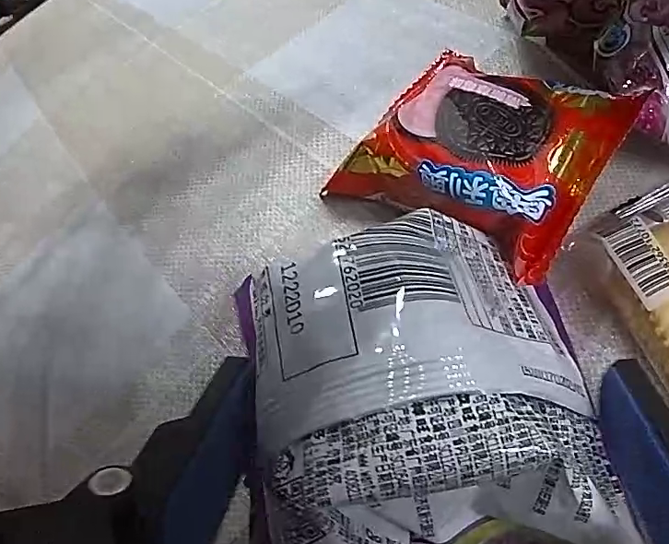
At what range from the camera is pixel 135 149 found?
0.223 metres

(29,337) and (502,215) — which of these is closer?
(502,215)

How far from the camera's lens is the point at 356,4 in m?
0.243

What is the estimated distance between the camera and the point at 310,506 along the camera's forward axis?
93mm

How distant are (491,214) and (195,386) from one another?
3.85 inches

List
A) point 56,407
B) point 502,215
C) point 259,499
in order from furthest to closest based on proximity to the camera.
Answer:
point 56,407, point 502,215, point 259,499

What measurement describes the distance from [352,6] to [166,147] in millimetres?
108

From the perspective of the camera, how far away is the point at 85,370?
0.174 metres

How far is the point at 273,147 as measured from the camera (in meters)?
0.204

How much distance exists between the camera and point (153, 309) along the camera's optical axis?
0.180 metres

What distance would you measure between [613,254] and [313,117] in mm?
121

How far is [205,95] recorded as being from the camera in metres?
0.231

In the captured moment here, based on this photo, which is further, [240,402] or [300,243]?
[300,243]

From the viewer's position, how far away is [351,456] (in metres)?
0.093

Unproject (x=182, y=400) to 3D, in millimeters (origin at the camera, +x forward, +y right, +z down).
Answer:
(161, -46, 38)

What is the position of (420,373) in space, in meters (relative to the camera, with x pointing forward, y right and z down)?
(0.097, 0.015, 0.018)

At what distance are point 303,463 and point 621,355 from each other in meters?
0.092

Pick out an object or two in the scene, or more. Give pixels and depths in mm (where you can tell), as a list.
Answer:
- checked tablecloth (111, 160): 223 mm
- glossy red cookie packet (488, 160)
- crinkled silver-and-purple snack bag (405, 400): 95 mm
